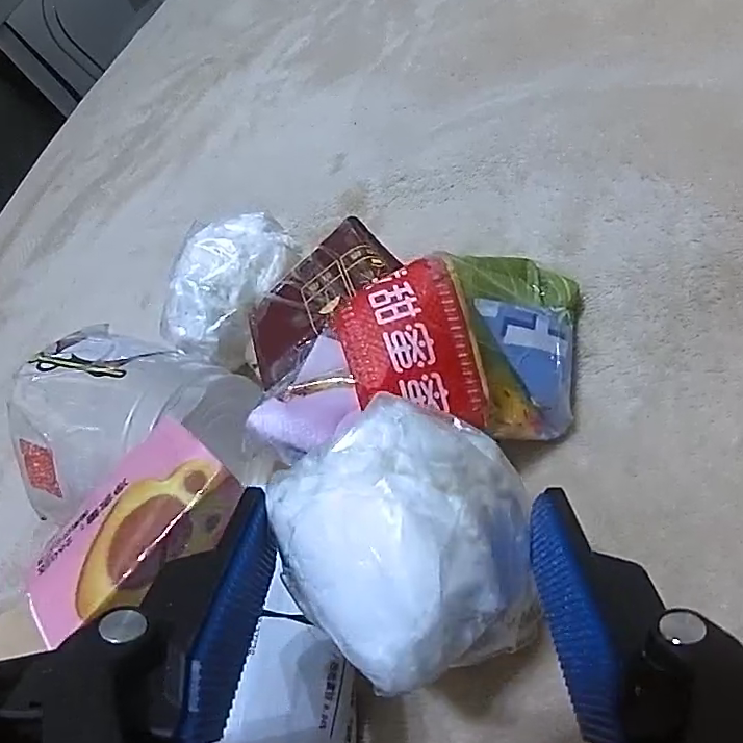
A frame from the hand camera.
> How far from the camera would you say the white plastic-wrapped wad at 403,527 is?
104 millimetres
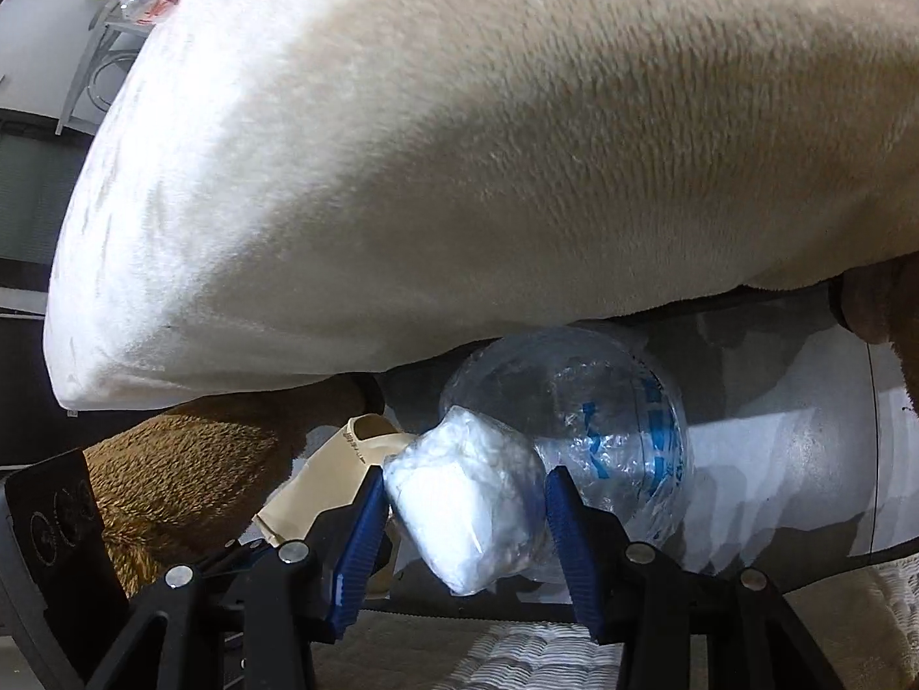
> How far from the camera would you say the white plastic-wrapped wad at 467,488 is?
105 millimetres
